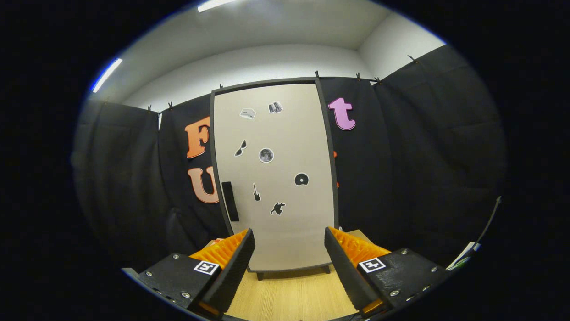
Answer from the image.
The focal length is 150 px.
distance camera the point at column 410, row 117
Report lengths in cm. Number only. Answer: 67.6
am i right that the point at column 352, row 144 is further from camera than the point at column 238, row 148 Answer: Yes.
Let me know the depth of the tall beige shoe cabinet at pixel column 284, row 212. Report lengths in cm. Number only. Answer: 36.2
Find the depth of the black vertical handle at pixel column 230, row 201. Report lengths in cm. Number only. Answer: 35.4
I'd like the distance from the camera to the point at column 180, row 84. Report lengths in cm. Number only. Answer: 112.5
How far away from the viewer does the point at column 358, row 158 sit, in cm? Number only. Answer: 89.8
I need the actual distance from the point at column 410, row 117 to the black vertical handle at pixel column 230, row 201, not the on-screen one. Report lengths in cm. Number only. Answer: 110.0
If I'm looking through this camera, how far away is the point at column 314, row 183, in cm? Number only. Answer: 36.0
